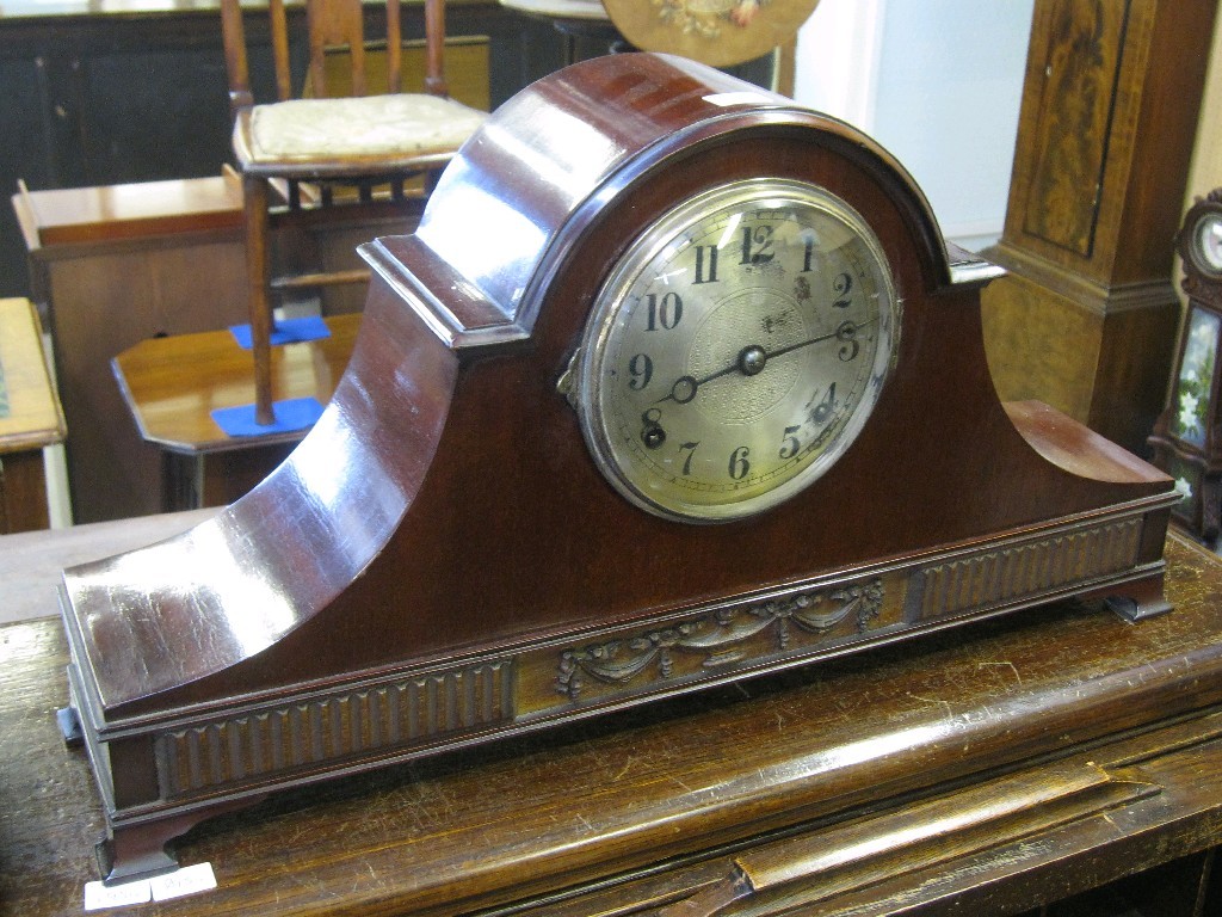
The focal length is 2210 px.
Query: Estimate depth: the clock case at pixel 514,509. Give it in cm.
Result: 92.3 centimetres
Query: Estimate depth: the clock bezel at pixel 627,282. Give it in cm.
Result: 89.7 centimetres
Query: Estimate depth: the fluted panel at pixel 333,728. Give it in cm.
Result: 92.2 centimetres
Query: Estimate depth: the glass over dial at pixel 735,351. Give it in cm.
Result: 94.0 centimetres
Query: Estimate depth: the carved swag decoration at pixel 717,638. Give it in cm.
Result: 99.9 centimetres
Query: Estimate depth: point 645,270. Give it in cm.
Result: 89.8 centimetres
